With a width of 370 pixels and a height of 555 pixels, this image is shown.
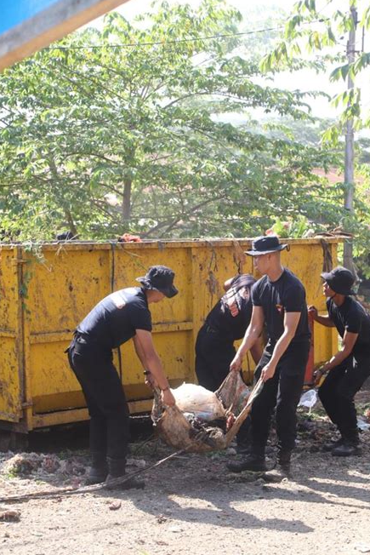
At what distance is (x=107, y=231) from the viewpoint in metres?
11.9

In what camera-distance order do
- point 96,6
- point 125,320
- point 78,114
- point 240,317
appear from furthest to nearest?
point 78,114 > point 240,317 > point 125,320 > point 96,6

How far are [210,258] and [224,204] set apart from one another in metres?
4.92

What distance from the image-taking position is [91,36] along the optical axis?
12727 millimetres

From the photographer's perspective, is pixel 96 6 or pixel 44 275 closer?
pixel 96 6

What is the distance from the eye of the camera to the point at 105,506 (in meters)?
5.32

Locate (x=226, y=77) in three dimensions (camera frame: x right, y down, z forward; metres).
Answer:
(0.66, -3.15, 12.71)

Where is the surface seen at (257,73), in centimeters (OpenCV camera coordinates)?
(119, -336, 1327)

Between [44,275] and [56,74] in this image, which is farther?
[56,74]

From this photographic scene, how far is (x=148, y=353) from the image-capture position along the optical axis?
554 centimetres

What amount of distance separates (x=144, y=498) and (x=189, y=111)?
7863 millimetres

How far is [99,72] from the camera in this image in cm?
1232

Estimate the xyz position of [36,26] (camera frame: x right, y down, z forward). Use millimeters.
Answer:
(-331, -557, 1788)

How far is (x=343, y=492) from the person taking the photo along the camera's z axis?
19.1 ft

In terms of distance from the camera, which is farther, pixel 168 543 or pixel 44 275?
pixel 44 275

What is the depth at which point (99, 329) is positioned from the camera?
571 centimetres

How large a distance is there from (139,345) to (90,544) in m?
1.48

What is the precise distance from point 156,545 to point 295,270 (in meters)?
4.22

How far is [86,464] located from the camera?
6.42 metres

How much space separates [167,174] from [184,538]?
7.42 metres

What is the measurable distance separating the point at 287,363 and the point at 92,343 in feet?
4.95

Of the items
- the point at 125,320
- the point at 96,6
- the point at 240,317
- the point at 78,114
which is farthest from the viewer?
the point at 78,114

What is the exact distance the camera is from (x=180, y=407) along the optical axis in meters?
6.09
